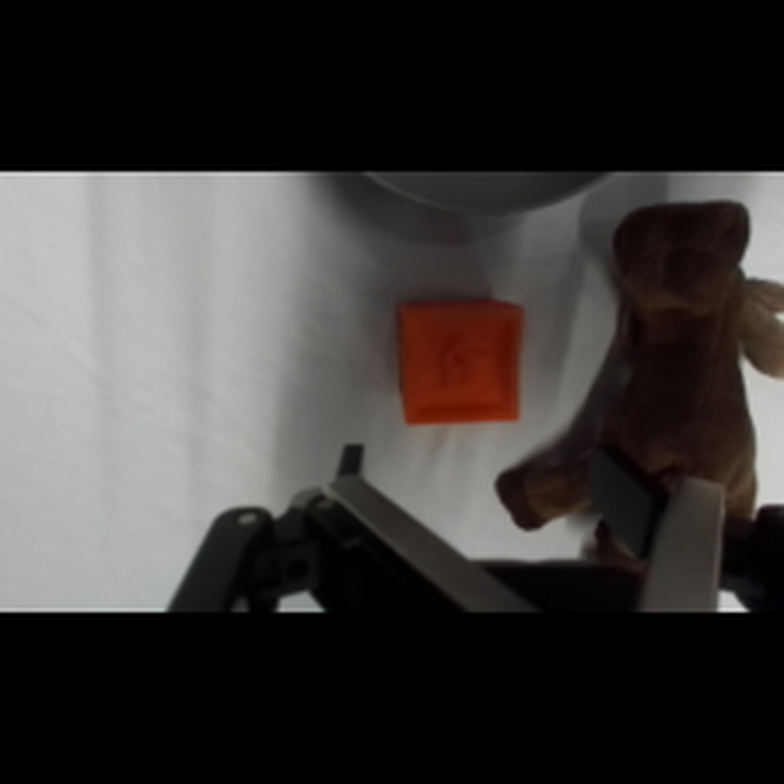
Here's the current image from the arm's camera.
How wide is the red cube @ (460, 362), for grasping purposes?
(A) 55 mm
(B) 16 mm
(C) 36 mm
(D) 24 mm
A
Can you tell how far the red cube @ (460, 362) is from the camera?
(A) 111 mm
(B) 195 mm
B
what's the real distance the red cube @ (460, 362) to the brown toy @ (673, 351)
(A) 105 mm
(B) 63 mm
A
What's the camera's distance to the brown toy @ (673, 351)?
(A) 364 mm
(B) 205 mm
B
